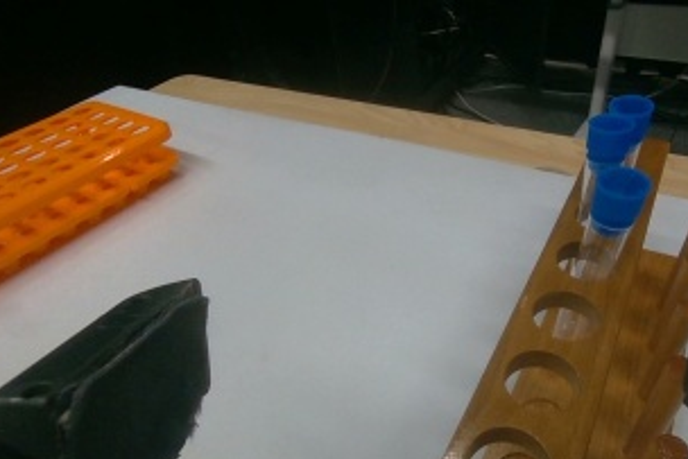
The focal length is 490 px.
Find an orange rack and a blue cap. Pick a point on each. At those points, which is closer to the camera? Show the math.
Orange rack: pixel (23, 191), depth ≈ 34.7 cm
Blue cap: pixel (623, 186), depth ≈ 15.6 cm
Depths: 15.6 < 34.7
Closer to the camera: blue cap
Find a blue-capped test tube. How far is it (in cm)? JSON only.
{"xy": [634, 107], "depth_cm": 19.6}
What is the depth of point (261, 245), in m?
0.352
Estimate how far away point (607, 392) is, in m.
0.223
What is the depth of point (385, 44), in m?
1.523
